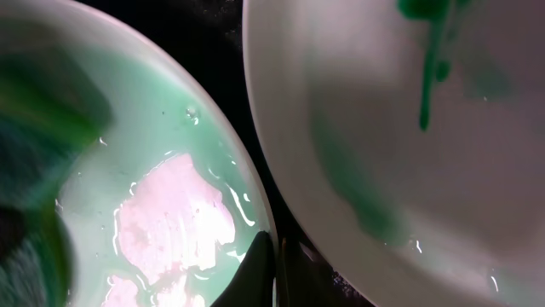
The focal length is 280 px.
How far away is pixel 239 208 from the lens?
0.101 meters

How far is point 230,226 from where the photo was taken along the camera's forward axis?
10.4cm

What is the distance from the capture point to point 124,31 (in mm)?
91

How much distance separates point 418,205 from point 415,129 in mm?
25

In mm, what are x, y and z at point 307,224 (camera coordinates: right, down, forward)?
(12, 24, 91)

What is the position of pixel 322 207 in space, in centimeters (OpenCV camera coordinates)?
(1.7, 1.8, 9.1)

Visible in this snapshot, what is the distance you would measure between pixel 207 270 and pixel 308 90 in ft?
0.257

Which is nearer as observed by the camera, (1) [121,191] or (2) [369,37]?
(2) [369,37]

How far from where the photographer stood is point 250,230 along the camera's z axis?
0.332 ft

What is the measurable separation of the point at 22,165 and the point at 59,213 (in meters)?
0.024

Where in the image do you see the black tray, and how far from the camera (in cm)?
[230,85], 9.9 cm

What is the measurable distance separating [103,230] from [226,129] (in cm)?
7.1

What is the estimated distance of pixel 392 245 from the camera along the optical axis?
0.304ft

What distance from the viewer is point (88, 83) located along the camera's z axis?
0.103 meters

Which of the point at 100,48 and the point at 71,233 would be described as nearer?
the point at 100,48

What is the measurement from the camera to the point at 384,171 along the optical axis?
89mm

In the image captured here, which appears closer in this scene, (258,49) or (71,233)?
(258,49)

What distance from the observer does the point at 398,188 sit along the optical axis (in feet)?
0.292
